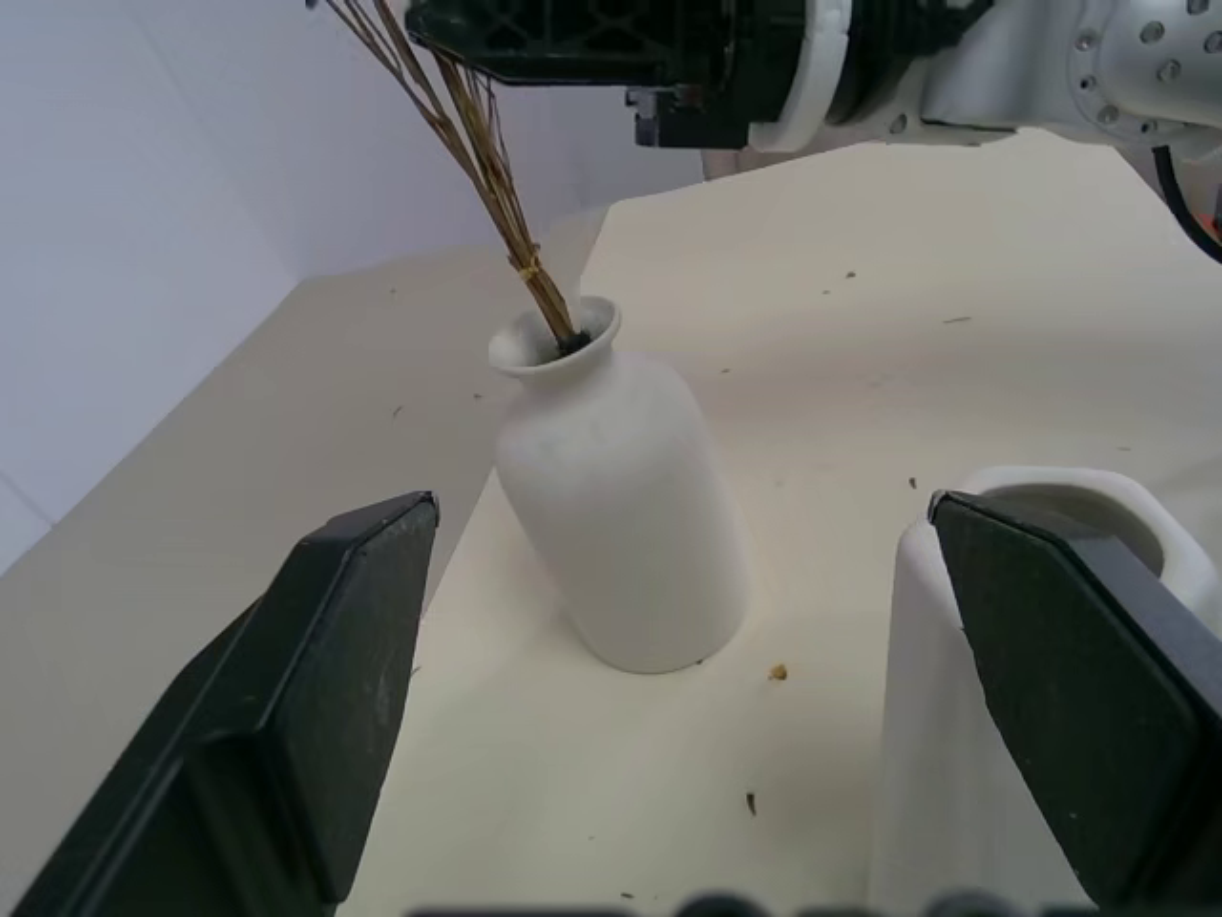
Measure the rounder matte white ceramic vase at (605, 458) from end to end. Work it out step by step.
Actual size ≈ 15.4 cm
Edge pixels: (533, 313), (704, 655)
Apparent size = √((704 − 533)² + (655 − 313)²) = 382 px
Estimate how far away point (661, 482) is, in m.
0.278
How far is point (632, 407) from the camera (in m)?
0.265
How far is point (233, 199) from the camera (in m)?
0.804
